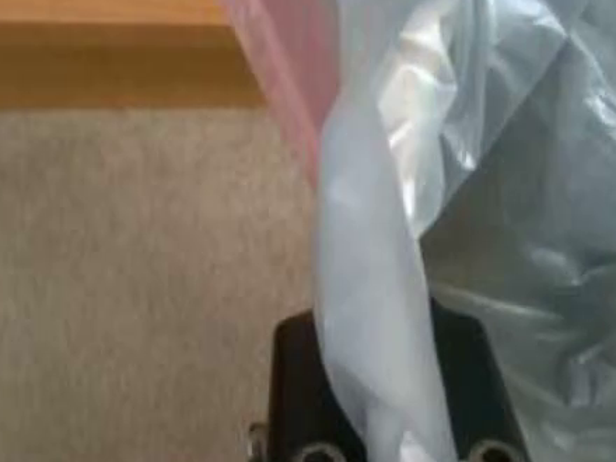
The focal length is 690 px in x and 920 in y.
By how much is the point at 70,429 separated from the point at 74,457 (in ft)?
0.034

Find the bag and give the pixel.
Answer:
(527,132)

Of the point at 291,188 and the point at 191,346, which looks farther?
the point at 291,188

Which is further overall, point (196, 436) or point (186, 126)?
point (186, 126)

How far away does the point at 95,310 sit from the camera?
34.1 cm

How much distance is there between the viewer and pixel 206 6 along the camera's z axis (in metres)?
0.336

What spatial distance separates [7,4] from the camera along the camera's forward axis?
0.314 m

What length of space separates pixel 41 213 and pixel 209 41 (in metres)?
0.110

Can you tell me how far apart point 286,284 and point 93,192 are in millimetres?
109

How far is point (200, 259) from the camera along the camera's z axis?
14.29 inches

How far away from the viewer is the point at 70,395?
323 millimetres

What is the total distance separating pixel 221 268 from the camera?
0.363 m

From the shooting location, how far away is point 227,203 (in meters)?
0.378

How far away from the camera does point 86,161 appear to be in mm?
369

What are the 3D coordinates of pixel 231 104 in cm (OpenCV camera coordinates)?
(-4.4, -5.4, 39.8)

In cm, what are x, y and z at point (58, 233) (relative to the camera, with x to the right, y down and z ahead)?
(-12.8, 0.1, 35.1)

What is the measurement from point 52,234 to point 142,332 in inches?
2.40
